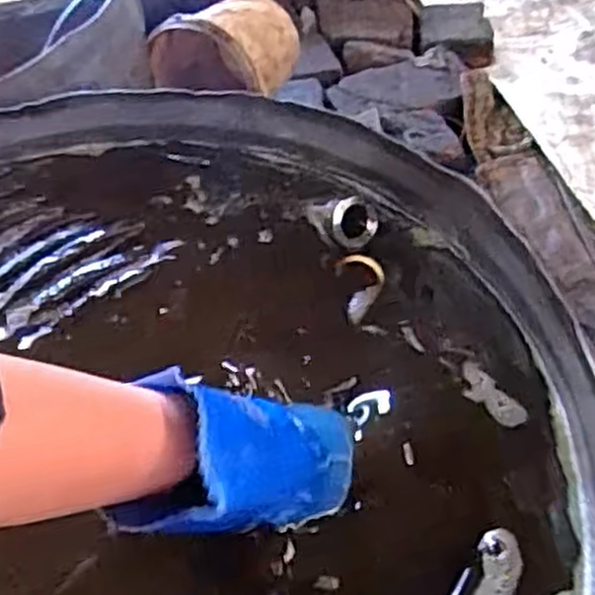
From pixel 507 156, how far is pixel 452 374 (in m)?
0.577

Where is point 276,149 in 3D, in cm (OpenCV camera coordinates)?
(-1.5, -11.1, 58.5)

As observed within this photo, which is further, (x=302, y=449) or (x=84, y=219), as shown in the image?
(x=84, y=219)

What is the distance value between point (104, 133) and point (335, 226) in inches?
7.52

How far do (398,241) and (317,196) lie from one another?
7.0 centimetres

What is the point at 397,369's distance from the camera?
499 millimetres

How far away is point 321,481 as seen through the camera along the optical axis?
0.424m

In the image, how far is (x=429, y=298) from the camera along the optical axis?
1.726 feet

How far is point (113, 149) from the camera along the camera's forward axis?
60.2 cm

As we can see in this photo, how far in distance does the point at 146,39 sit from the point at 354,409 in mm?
559

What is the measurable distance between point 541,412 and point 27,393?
312 mm

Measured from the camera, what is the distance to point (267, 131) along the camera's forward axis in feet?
1.894

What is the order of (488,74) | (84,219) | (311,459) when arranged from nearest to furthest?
(311,459)
(84,219)
(488,74)

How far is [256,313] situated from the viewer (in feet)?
1.709

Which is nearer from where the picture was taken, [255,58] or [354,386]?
[354,386]

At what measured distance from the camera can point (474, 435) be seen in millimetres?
468

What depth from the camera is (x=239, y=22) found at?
35.15 inches

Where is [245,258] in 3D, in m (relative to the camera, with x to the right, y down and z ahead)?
(-0.037, -0.028, 0.550)

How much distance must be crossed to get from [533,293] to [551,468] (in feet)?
0.354

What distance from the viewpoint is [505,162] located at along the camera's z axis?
990 mm

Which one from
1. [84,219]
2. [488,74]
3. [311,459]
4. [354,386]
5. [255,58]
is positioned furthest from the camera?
[488,74]

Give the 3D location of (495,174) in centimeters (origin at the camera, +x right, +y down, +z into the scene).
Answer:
(24.9, -15.5, 98.3)

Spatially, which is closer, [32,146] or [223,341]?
[223,341]
